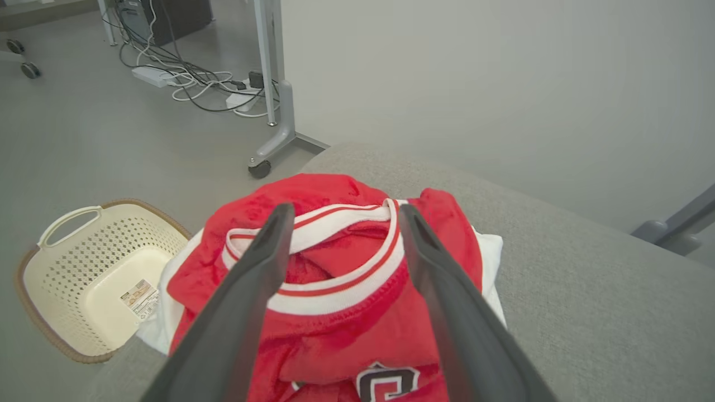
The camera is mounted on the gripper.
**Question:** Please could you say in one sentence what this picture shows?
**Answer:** The picture shows a gripper above red and white clothing on a grey surface, with a cream basket nearby and cables on the floor in the background.

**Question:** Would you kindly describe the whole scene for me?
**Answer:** Two dark gripper fingers reach over a crumpled red garment with white and red striped trim, which lies with some white fabric on a grey surface. A cream basket stands to the left, and a tangle of black and white cables lies on the grey floor behind it. A plain pale panel fills much of the background, with a wheeled frame leg beside it.

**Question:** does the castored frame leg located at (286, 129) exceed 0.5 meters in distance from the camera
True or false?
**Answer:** true

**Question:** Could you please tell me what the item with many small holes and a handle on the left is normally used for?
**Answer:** It is a basket, normally used for holding or carrying things such as laundry.

